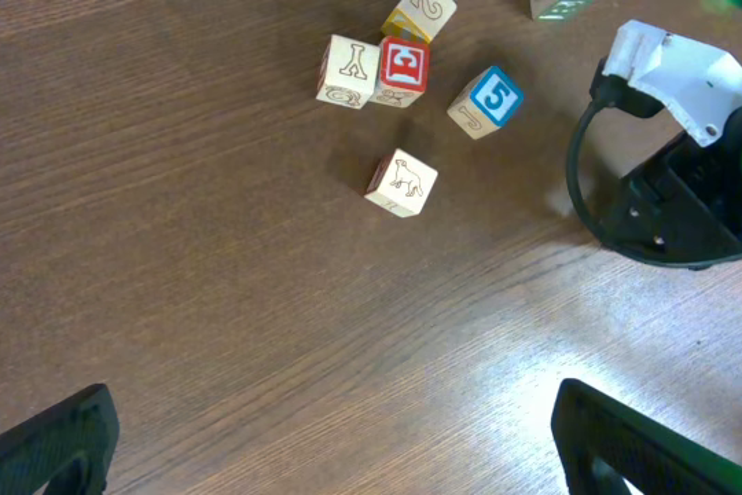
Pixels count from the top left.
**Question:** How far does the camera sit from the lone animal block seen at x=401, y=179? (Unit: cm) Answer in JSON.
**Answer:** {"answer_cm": 26.8}

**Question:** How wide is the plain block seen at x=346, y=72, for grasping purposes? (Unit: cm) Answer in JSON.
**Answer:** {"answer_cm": 3.3}

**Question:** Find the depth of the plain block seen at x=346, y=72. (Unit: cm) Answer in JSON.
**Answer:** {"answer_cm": 26.2}

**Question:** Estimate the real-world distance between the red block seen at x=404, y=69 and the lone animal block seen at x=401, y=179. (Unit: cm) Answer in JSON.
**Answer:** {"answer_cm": 6.7}

